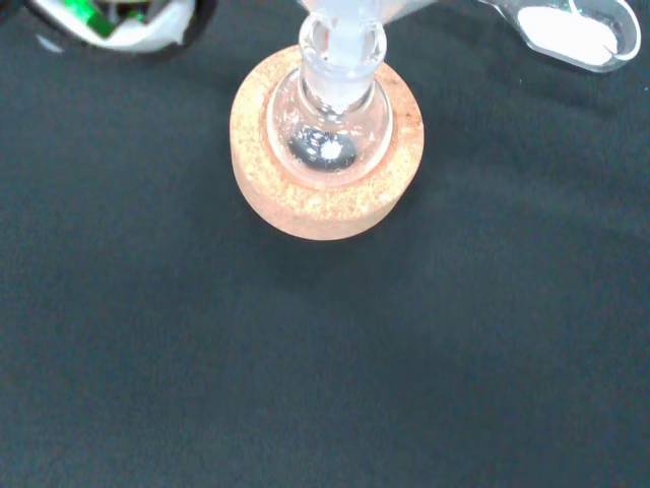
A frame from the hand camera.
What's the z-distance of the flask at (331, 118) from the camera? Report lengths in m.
0.229
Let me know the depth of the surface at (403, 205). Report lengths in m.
0.278
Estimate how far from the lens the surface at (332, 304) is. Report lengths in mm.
261
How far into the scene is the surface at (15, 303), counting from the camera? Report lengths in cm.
24.5
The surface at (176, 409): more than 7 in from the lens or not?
yes
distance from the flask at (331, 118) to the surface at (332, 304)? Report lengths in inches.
3.1
